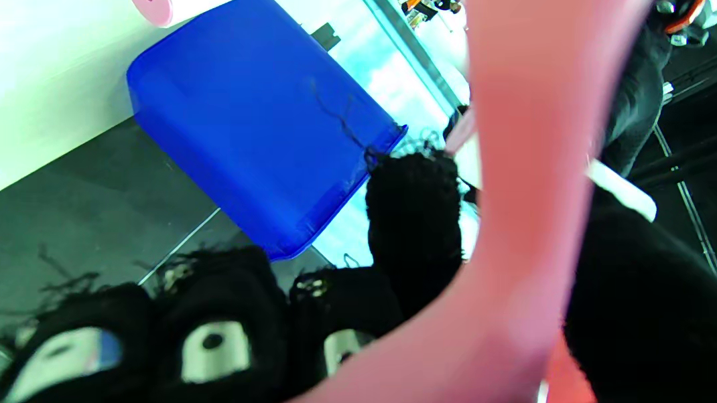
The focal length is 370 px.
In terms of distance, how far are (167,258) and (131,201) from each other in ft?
0.292

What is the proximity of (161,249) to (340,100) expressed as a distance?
0.978 ft

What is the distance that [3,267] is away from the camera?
15.25 inches

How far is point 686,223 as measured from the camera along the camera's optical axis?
2473 millimetres

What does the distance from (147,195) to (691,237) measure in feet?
10.647

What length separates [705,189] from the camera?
2554mm

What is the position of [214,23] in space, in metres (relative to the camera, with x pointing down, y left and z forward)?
(-0.189, 0.152, 0.403)

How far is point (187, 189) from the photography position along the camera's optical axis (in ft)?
1.734

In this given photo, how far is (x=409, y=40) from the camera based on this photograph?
102.8 centimetres

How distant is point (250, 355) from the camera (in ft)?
0.198

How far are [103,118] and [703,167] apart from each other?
3.511m

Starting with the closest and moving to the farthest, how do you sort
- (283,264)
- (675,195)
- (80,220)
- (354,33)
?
(80,220) → (283,264) → (354,33) → (675,195)

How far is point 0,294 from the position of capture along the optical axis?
37.6 centimetres

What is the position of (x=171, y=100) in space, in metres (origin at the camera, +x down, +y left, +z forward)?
(-0.100, 0.185, 0.374)

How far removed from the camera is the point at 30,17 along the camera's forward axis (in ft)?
0.760

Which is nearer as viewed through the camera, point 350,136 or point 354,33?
point 350,136

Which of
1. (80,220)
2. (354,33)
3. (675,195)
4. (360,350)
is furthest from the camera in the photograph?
(675,195)

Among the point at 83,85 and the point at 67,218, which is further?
the point at 67,218

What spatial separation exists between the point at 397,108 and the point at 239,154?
692mm

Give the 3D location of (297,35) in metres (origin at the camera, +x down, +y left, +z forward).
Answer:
(-0.194, 0.071, 0.440)

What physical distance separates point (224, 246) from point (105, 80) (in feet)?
0.811

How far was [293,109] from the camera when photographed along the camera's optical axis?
417mm

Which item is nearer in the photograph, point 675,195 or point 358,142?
point 358,142
